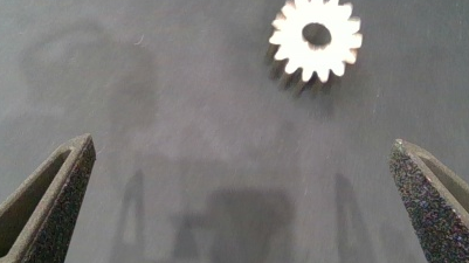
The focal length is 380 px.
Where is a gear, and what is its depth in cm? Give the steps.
Pixel: (316, 39)
Opposite edges: (281, 11), (351, 63)
Size in the image = √((351 - 281)² + (63 - 11)²) = 87 px
Actual size ≈ 4.2 cm
Depth = focal length × actual size / size in the image = 380 × 4.2 / 87 = 18.3 cm
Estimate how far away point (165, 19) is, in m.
0.203
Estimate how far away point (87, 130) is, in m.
0.197
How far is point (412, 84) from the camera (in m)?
0.201
